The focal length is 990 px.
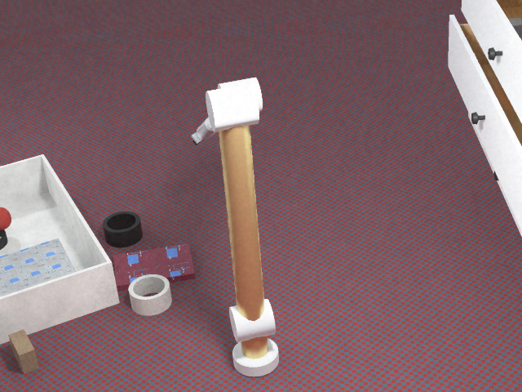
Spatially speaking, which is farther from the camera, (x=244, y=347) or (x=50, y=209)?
(x=50, y=209)

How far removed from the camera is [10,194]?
2.781m

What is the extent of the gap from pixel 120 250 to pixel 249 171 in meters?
0.795

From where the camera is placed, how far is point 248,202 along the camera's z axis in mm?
1899

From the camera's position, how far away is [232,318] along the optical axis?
2082mm

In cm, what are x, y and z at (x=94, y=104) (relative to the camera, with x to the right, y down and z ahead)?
(-55.2, -30.1, 328.8)

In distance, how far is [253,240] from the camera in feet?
6.406

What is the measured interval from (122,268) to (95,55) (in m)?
1.383

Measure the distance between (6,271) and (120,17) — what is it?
1768 millimetres

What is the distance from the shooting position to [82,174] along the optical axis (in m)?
2.907

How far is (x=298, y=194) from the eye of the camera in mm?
2724

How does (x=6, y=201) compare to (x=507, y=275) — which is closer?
(x=507, y=275)

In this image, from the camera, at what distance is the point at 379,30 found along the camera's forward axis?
11.902 ft

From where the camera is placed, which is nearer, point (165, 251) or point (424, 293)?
point (424, 293)

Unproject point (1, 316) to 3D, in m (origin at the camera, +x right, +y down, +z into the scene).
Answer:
(-0.587, 0.272, 2.246)

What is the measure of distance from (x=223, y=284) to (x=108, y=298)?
0.903 ft

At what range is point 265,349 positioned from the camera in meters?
2.121
